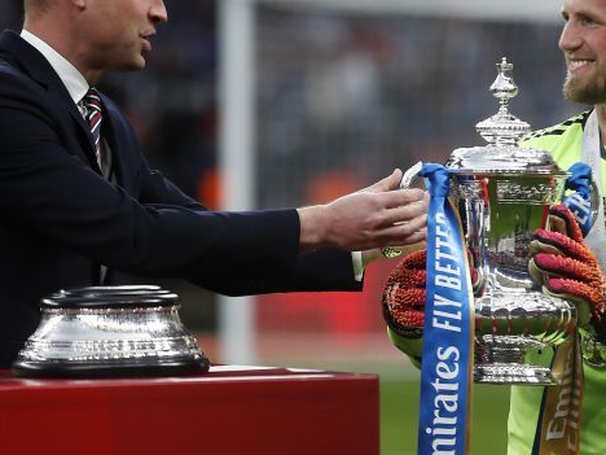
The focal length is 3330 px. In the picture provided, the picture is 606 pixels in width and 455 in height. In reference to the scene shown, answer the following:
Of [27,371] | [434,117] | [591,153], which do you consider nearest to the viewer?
[27,371]

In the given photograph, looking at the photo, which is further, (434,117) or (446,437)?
(434,117)

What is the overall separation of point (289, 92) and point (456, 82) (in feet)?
3.73

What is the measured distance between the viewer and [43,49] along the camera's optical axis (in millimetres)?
6136

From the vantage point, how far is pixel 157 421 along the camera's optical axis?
16.2 feet

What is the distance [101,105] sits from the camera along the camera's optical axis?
627 centimetres

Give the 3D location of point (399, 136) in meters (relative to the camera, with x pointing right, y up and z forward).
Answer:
(0.66, 0.62, 22.74)

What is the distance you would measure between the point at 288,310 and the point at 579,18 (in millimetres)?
17099

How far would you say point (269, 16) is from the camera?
74.1 feet

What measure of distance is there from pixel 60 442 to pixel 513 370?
93 centimetres

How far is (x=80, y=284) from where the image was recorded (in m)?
5.86

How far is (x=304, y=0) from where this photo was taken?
2169cm

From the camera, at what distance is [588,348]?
5832mm

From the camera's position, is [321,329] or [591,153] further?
[321,329]

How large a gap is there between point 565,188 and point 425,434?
658 mm

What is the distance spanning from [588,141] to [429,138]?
1642 centimetres

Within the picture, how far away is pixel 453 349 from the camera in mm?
5192

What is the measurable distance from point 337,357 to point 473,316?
18262 mm

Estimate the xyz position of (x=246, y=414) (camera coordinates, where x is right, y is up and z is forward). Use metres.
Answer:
(-0.09, -0.29, 5.10)

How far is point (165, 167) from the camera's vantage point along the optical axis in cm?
3195

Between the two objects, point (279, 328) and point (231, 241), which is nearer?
point (231, 241)

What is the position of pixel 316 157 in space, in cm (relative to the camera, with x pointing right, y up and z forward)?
(9, 47, 2251)

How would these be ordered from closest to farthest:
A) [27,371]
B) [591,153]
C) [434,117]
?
[27,371] → [591,153] → [434,117]
